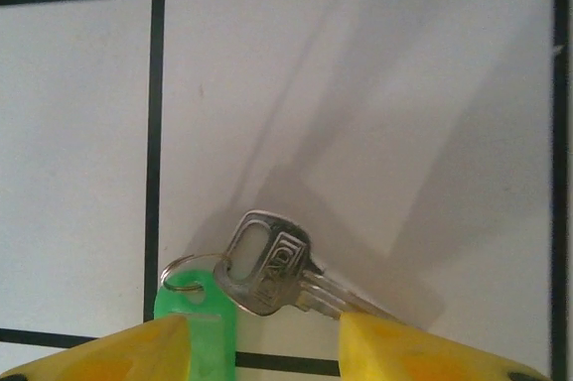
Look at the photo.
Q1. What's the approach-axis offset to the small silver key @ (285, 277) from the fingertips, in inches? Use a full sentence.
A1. Looking down the gripper's axis, the fingertips are behind the small silver key @ (285, 277) by 0.4 inches.

